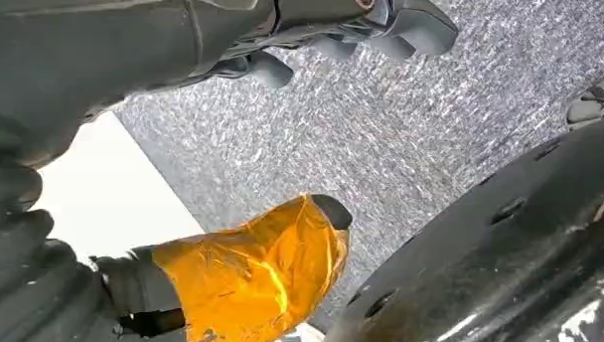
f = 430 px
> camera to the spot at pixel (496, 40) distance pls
25.5 inches
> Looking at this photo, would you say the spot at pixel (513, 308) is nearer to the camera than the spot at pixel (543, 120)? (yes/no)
yes
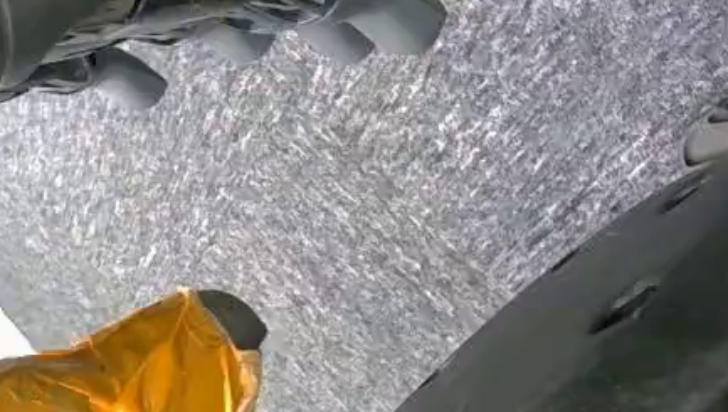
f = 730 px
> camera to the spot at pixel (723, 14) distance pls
25.0 inches
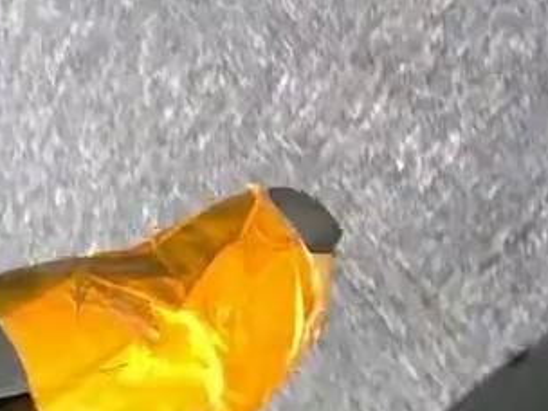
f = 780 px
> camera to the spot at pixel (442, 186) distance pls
31.7 inches
